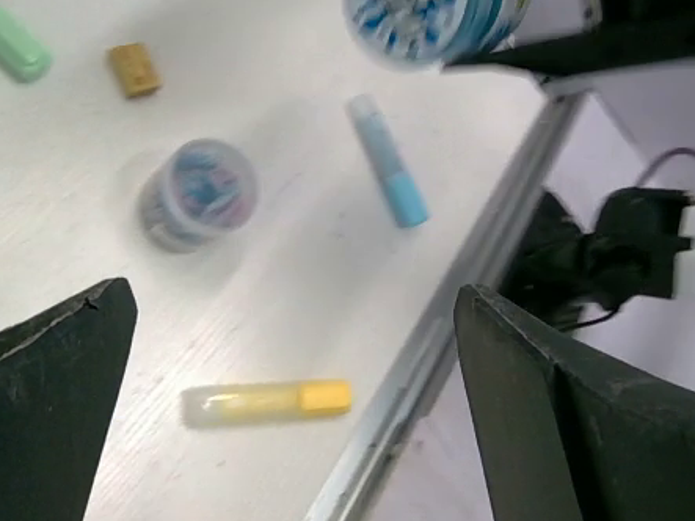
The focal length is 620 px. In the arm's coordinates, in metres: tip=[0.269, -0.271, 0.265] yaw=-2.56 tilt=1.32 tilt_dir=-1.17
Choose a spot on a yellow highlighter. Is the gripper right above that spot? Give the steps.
Yellow highlighter: at (248, 402)
Where the gripper would land: (47, 391)
Offset right in the picture: about 0.117 m
Offset up in the picture: about 0.001 m
Picture right, in the arm's axes = (cos(yaw), sin(yaw)) = (cos(-2.56), sin(-2.56)) = (-0.836, -0.549)
Picture up, in the arm's axes = (-sin(yaw), cos(yaw)) = (0.549, -0.836)
Move = offset right * picture right + offset up * picture up = 0.117 * (-0.836, -0.549) + 0.001 * (0.549, -0.836) = (-0.097, -0.065) m
Goal = tip + move = (0.269, -0.271) + (-0.097, -0.065) = (0.172, -0.336) m
Length of the move = sqrt((-0.097)^2 + (-0.065)^2) = 0.117 m
Lined up (within 0.02 m)? 0.117 >= 0.02, so no
